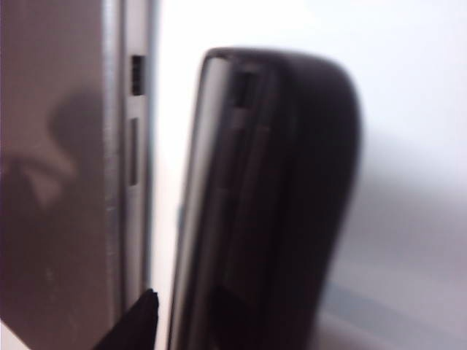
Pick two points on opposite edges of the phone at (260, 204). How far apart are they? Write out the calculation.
Actual size ≈ 5.5 cm
Opposite edges: (184, 195), (342, 214)
Apparent size = sqrt((342 - 184)^2 + (214 - 195)^2) = 159 px
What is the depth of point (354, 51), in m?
0.086
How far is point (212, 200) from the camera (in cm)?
10.7
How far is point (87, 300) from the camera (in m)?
0.154
